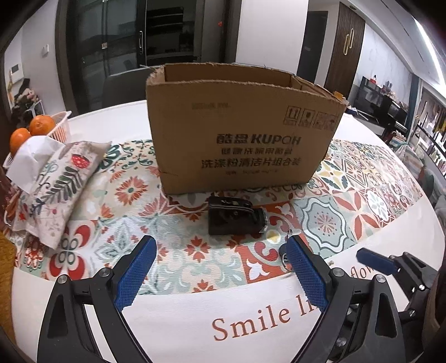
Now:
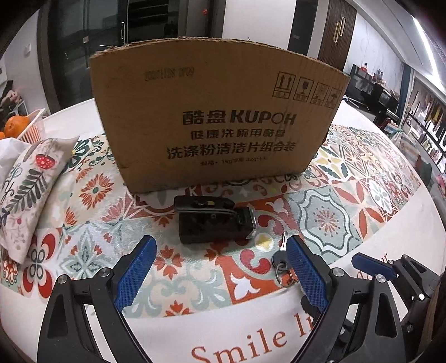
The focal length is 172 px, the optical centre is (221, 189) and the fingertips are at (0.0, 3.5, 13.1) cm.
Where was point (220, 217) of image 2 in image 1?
[242, 214]
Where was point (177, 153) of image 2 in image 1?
[209, 164]
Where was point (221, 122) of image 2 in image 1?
[244, 142]
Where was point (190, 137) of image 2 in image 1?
[221, 153]
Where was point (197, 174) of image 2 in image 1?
[222, 182]
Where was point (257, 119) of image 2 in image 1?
[271, 141]
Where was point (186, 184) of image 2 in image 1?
[212, 189]
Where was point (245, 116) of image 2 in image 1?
[262, 138]
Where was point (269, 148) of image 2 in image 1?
[279, 163]
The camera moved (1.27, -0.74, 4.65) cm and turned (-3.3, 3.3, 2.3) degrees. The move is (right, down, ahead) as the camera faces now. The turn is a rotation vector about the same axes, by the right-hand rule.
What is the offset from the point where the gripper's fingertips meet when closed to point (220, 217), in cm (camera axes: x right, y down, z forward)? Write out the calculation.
In image 1: (242, 214)
Lens distortion: small
Without the rotation = (242, 214) rotated by (3.3, -3.3, -2.3) degrees = (233, 203)
Disparity in y = 203 − 217 = -14 px
Pixels from centre = 203 − 189 = 14 px
Depth = (focal length × move down − pixels from centre × move ahead) / disparity = (172 × (-0.74) − 14 × 4.65) / (-14) = (-127.28 − 65.1) / (-14) = -192.38 / (-14) = 13.7 cm
Right of the camera = (x − centre x) × depth / focal length = (220 − 221) × 13.7 / 172 = -0.1 cm
Down from the camera = (y − centre y) × depth / focal length = (217 − 189) × 13.7 / 172 = 2.2 cm
Offset = (right, down, depth) − fingertips = (-0.1, 2.2, 13.7) − (0.0, 3.5, 13.1) = (-0.1, -1.3, 0.6) cm
Would the fingertips close on that exact spot? maybe
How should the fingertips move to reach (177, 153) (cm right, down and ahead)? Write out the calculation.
In image 1: (209, 164)
Lens distortion: small
Without the rotation = (209, 164) rotated by (3.3, -3.3, -2.3) degrees = (198, 154)
Disparity in x = 198 − 177 = 21 px
Pixels from centre = 198 − 221 = -23 px
Depth = (focal length × move right − pixels from centre × move ahead) / disparity = (172 × 1.27 − (-23) × 4.65) / 21 = (218.44 − (-106.95)) / 21 = 325.39 / 21 = 15.5 cm
Right of the camera ≈ -4.0 cm
Down from the camera ≈ -3.4 cm
Offset = (right, down, depth) − fingertips = (-4.0, -3.4, 15.5) − (0.0, 3.5, 13.1) = (-4.0, -6.9, 2.4) cm
Would the fingertips close on that exact spot? no
